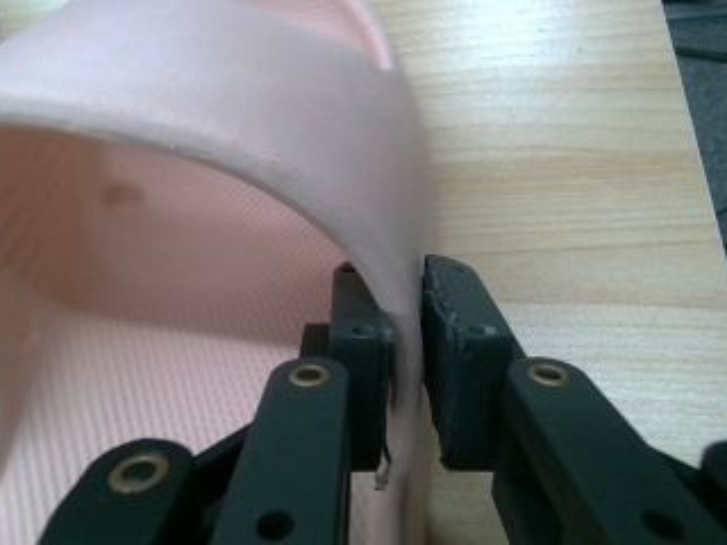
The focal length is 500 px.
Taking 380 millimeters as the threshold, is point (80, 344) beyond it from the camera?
Nope
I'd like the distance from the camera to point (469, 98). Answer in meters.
0.172
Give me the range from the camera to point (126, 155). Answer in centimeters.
17.3
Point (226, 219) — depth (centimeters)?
17.3
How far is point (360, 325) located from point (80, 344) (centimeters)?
11.5
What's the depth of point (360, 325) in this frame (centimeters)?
8.0
